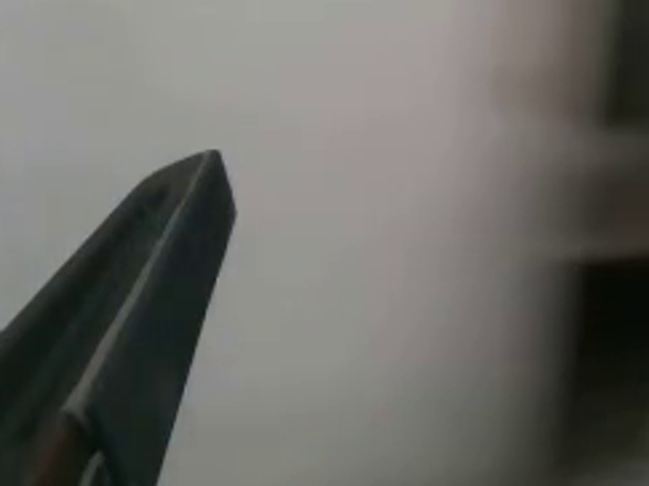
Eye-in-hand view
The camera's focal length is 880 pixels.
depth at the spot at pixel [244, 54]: 598 millimetres
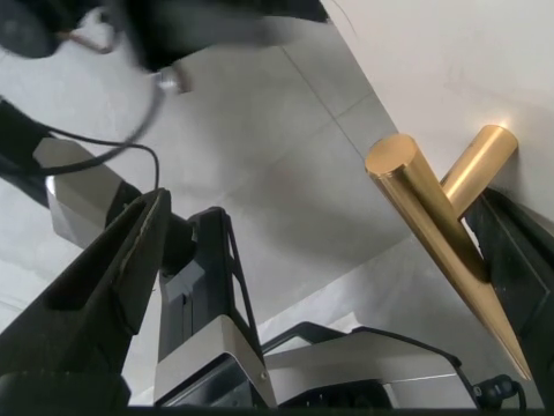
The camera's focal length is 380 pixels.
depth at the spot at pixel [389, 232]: 871 millimetres
